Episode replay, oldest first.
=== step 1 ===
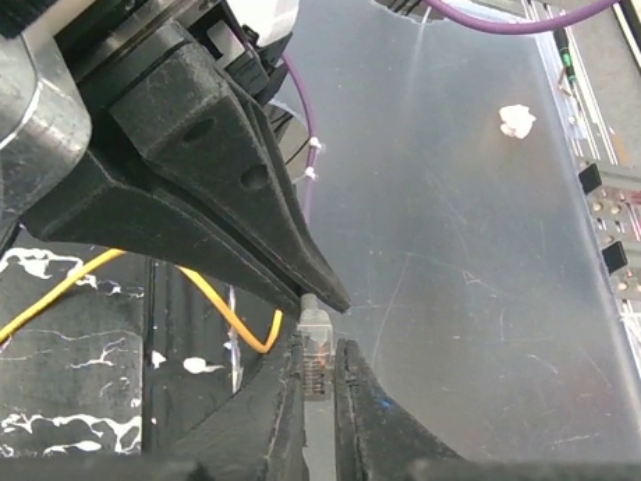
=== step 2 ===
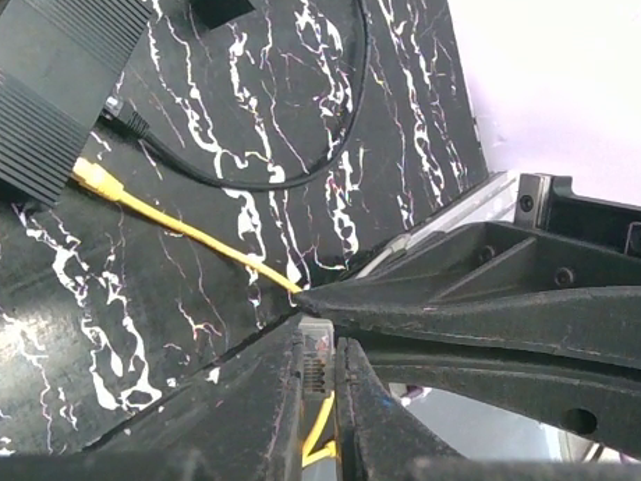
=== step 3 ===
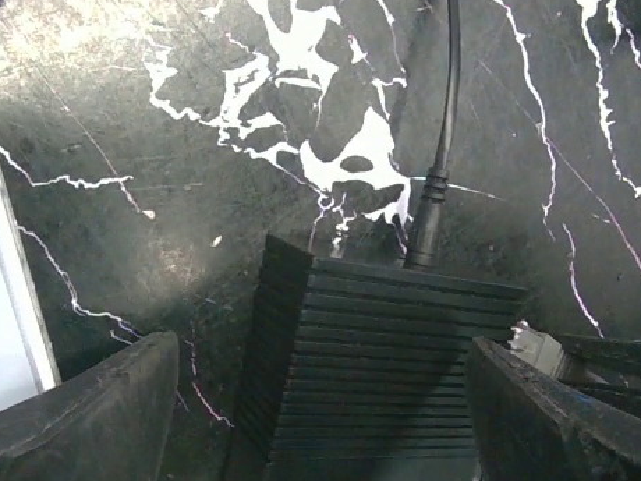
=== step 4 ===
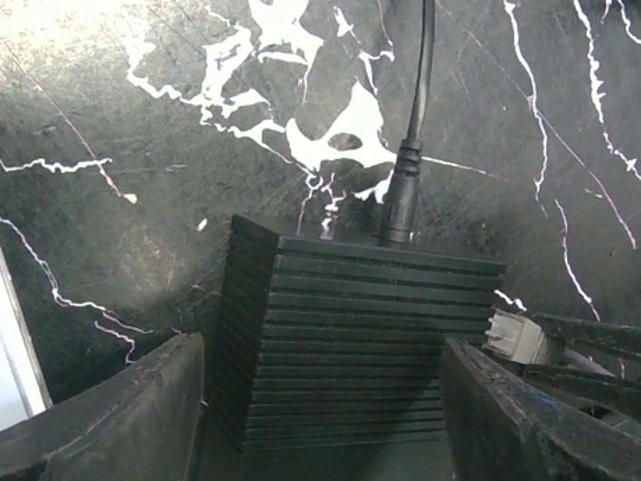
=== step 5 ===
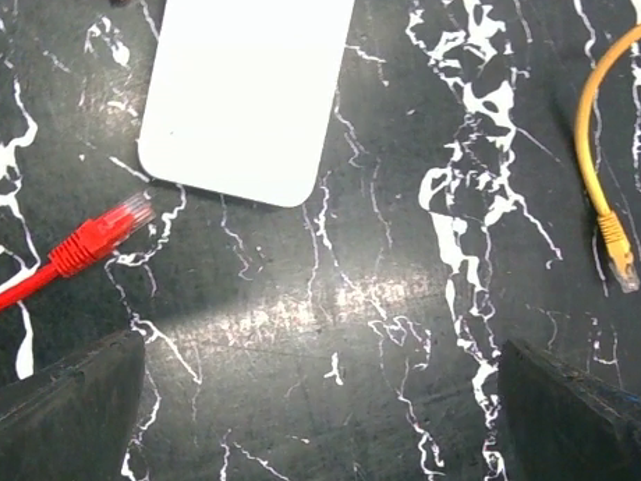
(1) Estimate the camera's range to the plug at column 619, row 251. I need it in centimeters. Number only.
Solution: 31.0
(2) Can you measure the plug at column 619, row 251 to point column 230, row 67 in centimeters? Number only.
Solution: 21.6
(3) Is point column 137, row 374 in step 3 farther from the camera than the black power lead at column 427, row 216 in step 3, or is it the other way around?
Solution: black power lead at column 427, row 216 in step 3
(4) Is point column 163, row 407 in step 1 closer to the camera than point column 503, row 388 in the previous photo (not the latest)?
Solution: no
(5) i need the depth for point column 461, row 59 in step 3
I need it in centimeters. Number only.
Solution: 17.3
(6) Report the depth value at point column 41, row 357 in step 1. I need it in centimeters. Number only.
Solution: 42.4
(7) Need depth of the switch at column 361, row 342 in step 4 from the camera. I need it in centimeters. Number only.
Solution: 14.0
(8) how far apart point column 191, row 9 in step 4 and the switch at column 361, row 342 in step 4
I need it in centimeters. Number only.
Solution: 8.4
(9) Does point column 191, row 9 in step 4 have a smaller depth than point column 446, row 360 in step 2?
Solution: yes
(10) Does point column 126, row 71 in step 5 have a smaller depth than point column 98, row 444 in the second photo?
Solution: yes
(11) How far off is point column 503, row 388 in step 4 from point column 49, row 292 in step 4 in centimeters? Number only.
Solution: 9.8
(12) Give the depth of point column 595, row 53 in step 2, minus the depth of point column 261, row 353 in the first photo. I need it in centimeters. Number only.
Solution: 18.8
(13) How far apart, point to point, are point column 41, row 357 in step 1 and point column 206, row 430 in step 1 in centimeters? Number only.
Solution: 38.8
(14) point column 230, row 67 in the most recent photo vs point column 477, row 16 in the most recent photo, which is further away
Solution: point column 477, row 16 in the most recent photo
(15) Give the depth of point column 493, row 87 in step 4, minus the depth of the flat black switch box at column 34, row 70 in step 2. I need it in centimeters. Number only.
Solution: -14.0
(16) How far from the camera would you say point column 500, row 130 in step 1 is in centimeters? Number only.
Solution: 73.6
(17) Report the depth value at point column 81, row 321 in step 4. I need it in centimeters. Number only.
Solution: 13.7
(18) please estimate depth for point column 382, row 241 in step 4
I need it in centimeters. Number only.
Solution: 15.1
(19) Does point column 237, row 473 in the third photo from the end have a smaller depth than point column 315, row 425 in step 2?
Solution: yes
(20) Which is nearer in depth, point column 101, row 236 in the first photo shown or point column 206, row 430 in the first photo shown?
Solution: point column 206, row 430 in the first photo shown
